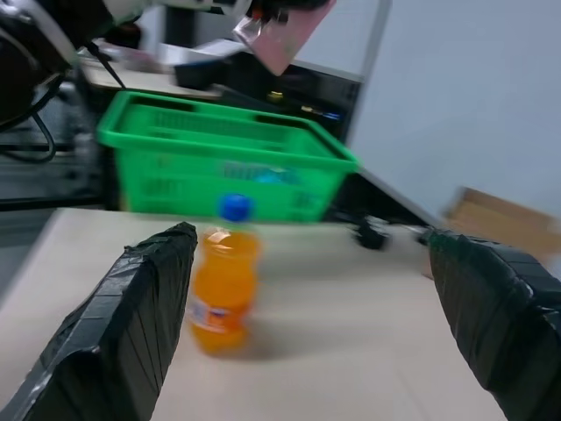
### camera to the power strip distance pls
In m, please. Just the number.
Power strip not visible.

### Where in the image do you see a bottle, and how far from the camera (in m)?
223,285, 0.286 meters

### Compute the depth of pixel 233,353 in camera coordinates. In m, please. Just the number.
0.323

